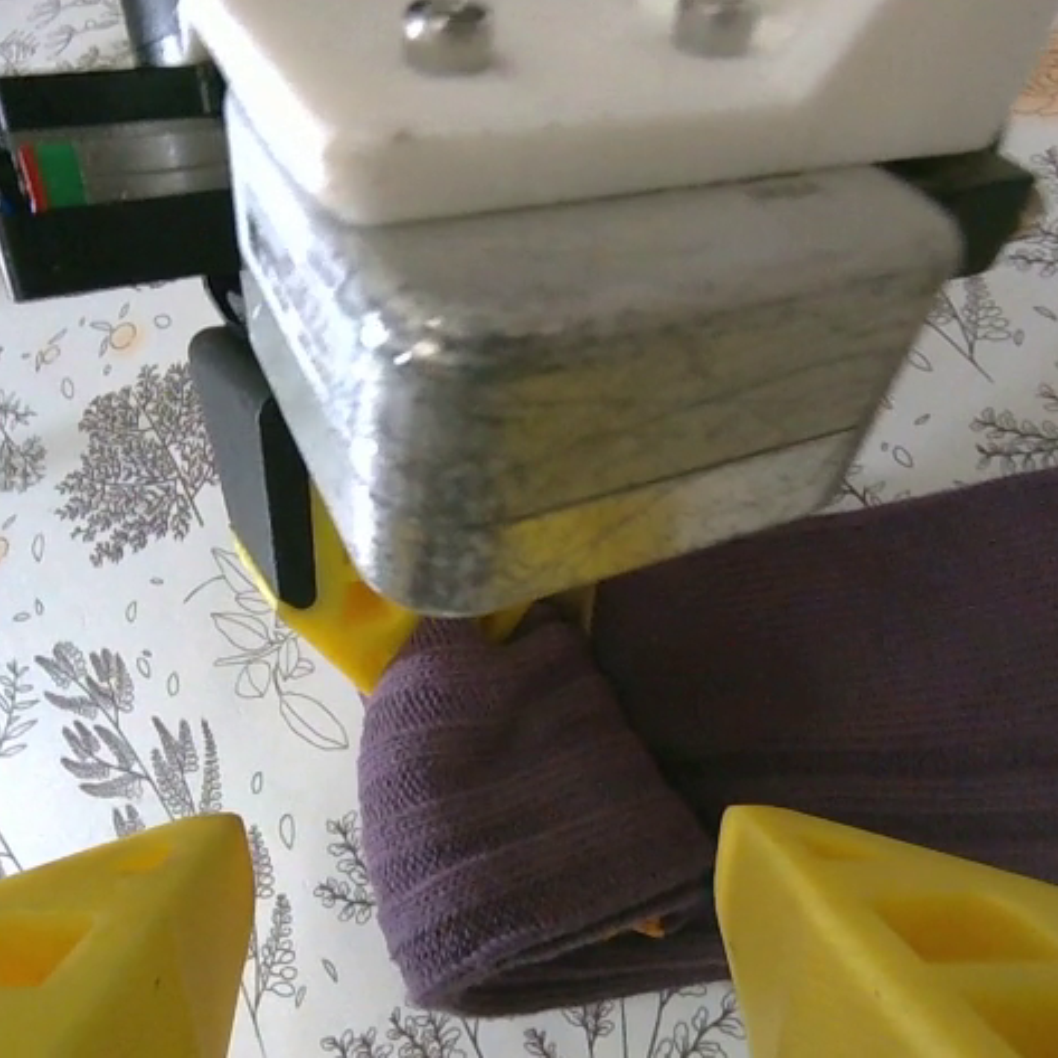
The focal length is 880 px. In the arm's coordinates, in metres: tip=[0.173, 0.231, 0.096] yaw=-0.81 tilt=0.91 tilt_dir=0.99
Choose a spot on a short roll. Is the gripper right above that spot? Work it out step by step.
Short roll: pixel (522, 848)
Going straight down, the gripper lands at: (549, 871)
Gap right in the picture ≈ -0.004 m
Gap up in the picture ≈ 0.003 m
Picture right, in the arm's axes = (cos(yaw), sin(yaw)) = (cos(-0.81), sin(-0.81)) = (0.689, -0.724)
Picture up, in the arm's axes = (-sin(yaw), cos(yaw)) = (0.724, 0.689)
Move = gap right × picture right + gap up × picture up = -0.004 × (0.689, -0.724) + 0.003 × (0.724, 0.689) = (-0.001, 0.005) m
Goal = tip + move = (0.173, 0.231) + (-0.001, 0.005) = (0.172, 0.236) m
Length of the move = √((-0.001)² + 0.005²) = 0.005 m
Lined up (within 0.02 m)? 0.005 < 0.02, so yes
